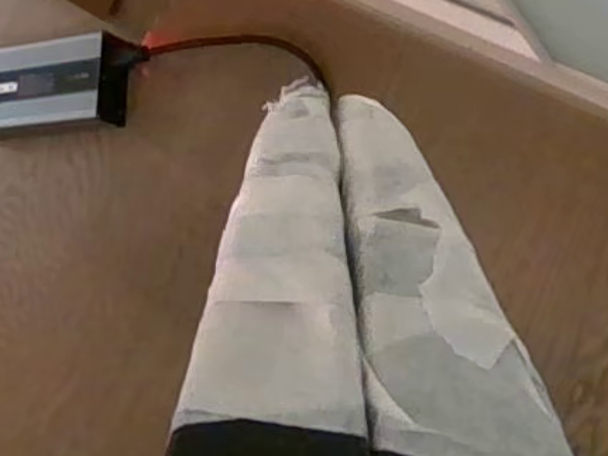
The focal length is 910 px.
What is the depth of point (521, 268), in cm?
81.6
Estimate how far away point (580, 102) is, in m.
0.814
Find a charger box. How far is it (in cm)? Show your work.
Position in the image: (44, 85)
Endpoints: (45, 41), (55, 132)
Apparent size = sqrt((55 - 45)^2 + (132 - 41)^2) = 92 px
Physical size ≈ 11.4 cm
Depth = focal length * physical size / apparent size = 910 * 11.4 / 92 = 112.8 cm
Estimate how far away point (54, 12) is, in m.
1.160
